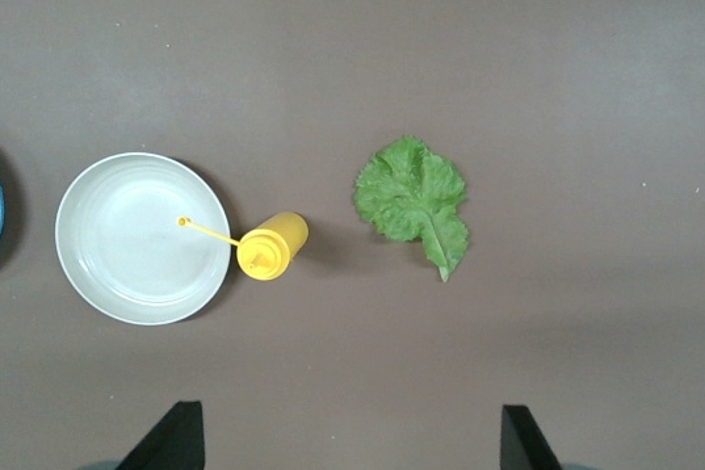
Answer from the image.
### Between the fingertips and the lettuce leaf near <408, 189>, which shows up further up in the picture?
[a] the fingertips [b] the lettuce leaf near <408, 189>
b

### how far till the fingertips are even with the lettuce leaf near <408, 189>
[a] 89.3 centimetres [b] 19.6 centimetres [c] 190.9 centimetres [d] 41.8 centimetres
d

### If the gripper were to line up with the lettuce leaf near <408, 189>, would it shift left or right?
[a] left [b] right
b

